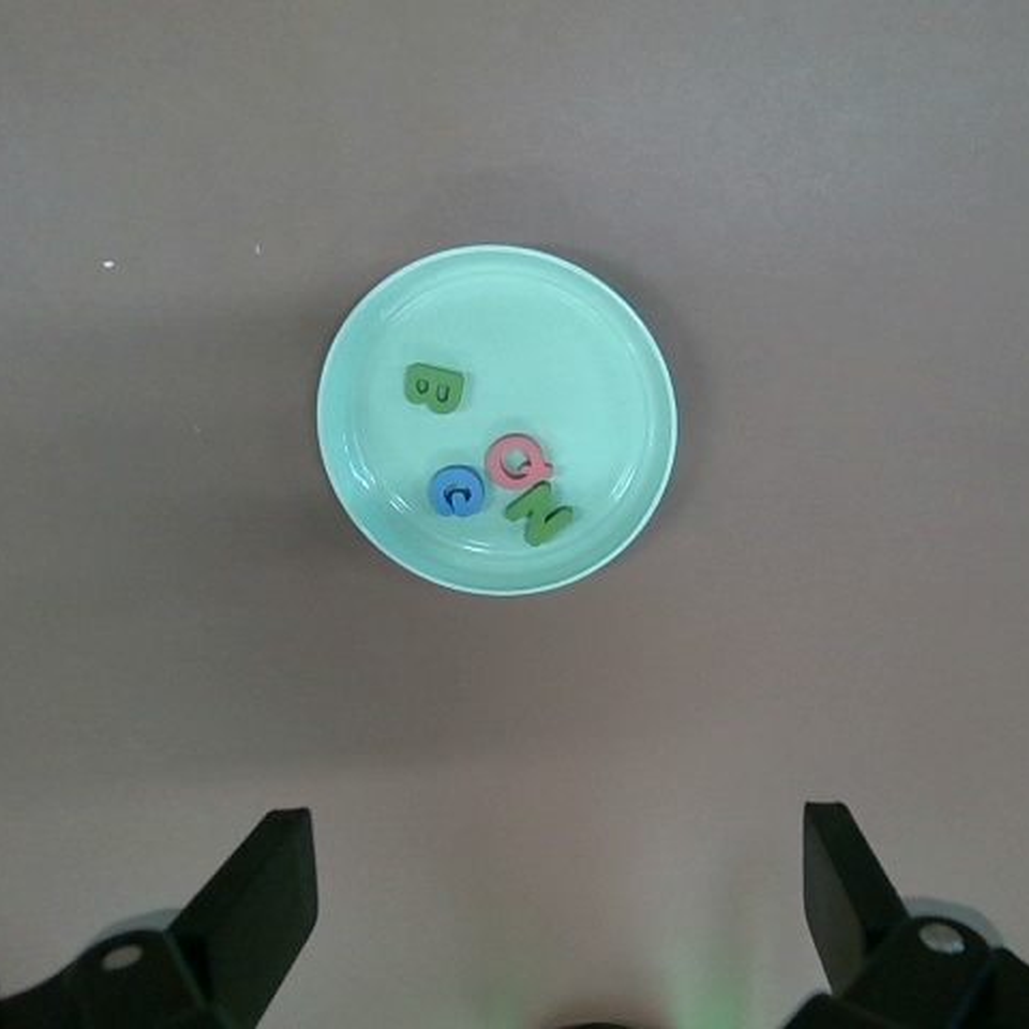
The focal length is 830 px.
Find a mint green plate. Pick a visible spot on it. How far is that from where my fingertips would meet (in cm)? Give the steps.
Where the fingertips would meet: at (558, 820), depth ≈ 16.4 cm
Mint green plate: at (558, 363), depth ≈ 46.8 cm
Ahead = object depth - fingertip depth = 46.8 - 16.4 = 30.4 cm
Right of the fingertips ≈ -2.0 cm
Down from the fingertips ≈ -14.7 cm
Straight-line distance = √(ahead² + right² + down²) = √(30.4² + (-2.0)² + (-14.7)²) = 33.8 cm
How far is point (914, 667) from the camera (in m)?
0.55
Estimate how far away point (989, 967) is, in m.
0.10
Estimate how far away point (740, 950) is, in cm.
62.9
